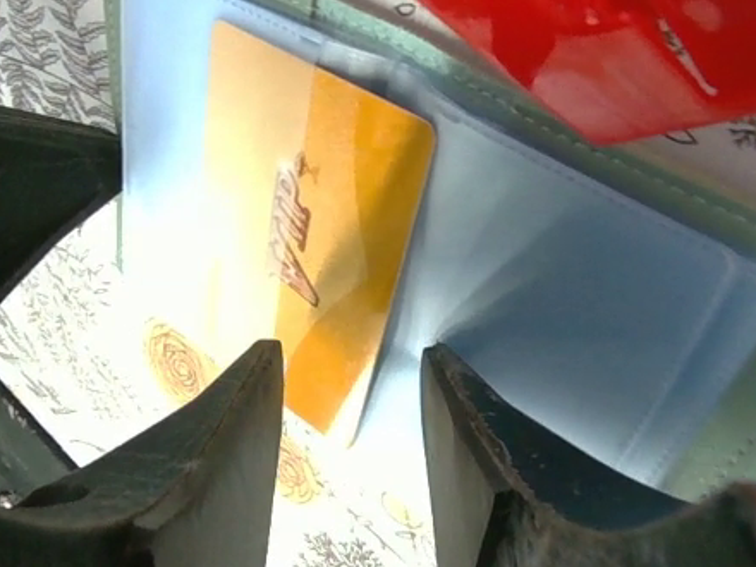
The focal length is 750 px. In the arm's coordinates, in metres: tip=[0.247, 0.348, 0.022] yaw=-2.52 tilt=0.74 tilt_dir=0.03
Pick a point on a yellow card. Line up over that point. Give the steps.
Yellow card: at (315, 153)
Spot straight below the gripper: (377, 338)
Error right in the picture ≈ -0.014 m
Error up in the picture ≈ 0.038 m
Picture right, in the arm's axes = (cos(yaw), sin(yaw)) = (cos(-2.52), sin(-2.52)) = (-0.813, -0.582)
Picture up, in the arm's axes = (-sin(yaw), cos(yaw)) = (0.582, -0.813)
Move = error right × picture right + error up × picture up = -0.014 × (-0.813, -0.582) + 0.038 × (0.582, -0.813) = (0.033, -0.023) m
Goal = tip + move = (0.247, 0.348) + (0.033, -0.023) = (0.280, 0.325) m
Distance to move = √(0.033² + (-0.023)²) = 0.040 m
Lined up before moving (within 0.02 m)? 0.040 ≥ 0.02, so no
